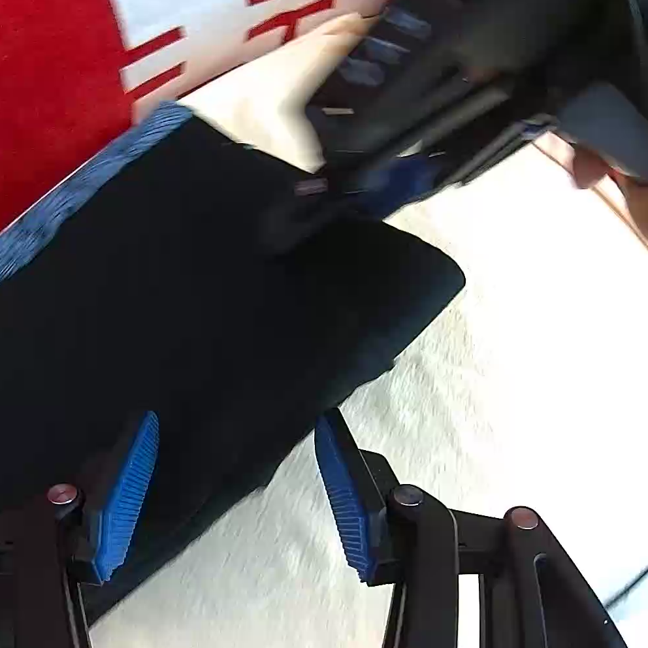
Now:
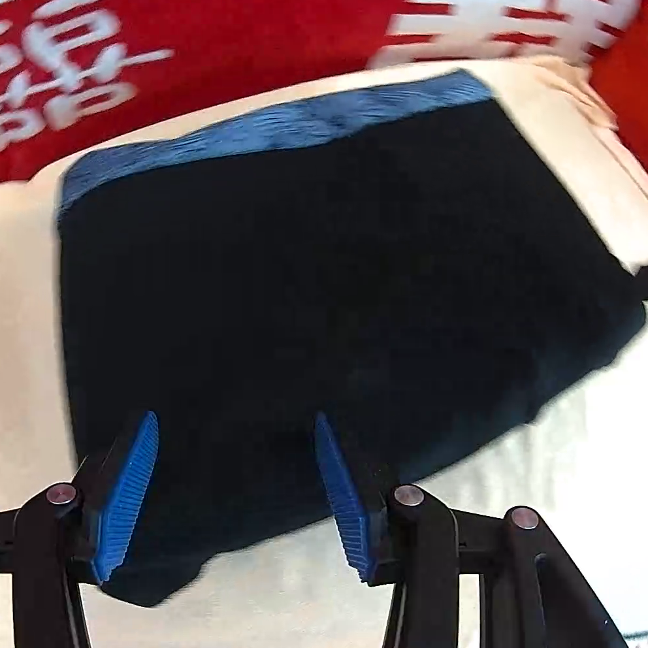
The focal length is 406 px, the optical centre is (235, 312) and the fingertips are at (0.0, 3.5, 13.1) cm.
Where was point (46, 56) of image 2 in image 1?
out of view
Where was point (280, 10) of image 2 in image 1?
[9, 126]
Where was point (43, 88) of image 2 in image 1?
out of view
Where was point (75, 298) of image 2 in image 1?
out of view
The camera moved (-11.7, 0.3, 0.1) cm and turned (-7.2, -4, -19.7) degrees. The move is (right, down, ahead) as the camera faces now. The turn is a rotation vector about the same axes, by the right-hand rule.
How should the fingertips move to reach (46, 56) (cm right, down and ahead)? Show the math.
Same point in image 1: out of view, so can't triangulate
Estimated depth ≈ 21.5 cm
Right of the camera ≈ -13.0 cm
Down from the camera ≈ -17.6 cm
Offset = (right, down, depth) − fingertips = (-13.0, -17.6, 21.5) − (0.0, 3.5, 13.1) = (-13.0, -21.1, 8.4) cm
Is that point where the fingertips would close? no
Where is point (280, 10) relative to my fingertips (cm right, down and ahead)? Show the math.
Same point in image 1: (9, 126)
Lens distortion: too large to triangulate
Estimated depth ≈ 21.8 cm
Right of the camera ≈ 3.1 cm
Down from the camera ≈ -20.6 cm
Offset = (right, down, depth) − fingertips = (3.1, -20.6, 21.8) − (0.0, 3.5, 13.1) = (3.1, -24.1, 8.7) cm
Is that point where the fingertips would close? no
